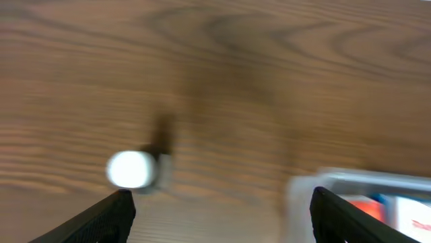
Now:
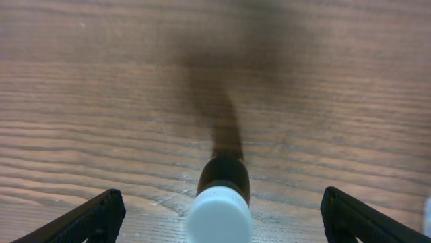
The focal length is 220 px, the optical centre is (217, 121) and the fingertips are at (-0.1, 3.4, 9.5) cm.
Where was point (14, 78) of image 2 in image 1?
out of view
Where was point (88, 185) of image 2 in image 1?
[49, 173]
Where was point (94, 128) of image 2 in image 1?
[59, 130]
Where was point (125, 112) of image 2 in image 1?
[88, 119]
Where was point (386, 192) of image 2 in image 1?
[265, 179]
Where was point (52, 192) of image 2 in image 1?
[19, 179]
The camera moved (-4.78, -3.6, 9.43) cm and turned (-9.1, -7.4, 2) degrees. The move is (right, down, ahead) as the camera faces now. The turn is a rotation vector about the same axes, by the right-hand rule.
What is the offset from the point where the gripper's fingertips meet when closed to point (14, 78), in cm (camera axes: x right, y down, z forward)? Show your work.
Match in image 1: out of view, so can't triangulate
Depth ≈ 22.4 cm
Right of the camera ≈ -21.0 cm
Down from the camera ≈ -4.5 cm
Offset = (right, down, depth) − fingertips = (-21.0, -4.5, 22.4) − (-0.1, 3.4, 9.5) = (-20.9, -7.9, 12.9) cm
Between the fingers? no
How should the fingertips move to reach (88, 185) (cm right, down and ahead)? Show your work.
Match in image 1: (49, 173)
Lens distortion: small
Corrected for the turn = (49, 173) rotated by (9.1, 7.4, -2) degrees = (95, 139)
Parallax in y = 139 − 185 = -46 px
Pixels from centre = 139 − 121 = 18 px
Depth = (focal length × move down − pixels from centre × move ahead) ÷ parallax = (220 × (-3.6) − 18 × 9.43) ÷ (-46) = (-792 − 169.74) ÷ (-46) = -961.74 ÷ (-46) = 20.9 cm
Right of the camera = (x − centre x) × depth ÷ focal length = (88 − 217) × 20.9 ÷ 220 = -12.3 cm
Down from the camera = (y − centre y) × depth ÷ focal length = (185 − 121) × 20.9 ÷ 220 = 6.1 cm
Offset = (right, down, depth) − fingertips = (-12.3, 6.1, 20.9) − (-0.1, 3.4, 9.5) = (-12.2, 2.7, 11.4) cm
Between the fingers? no
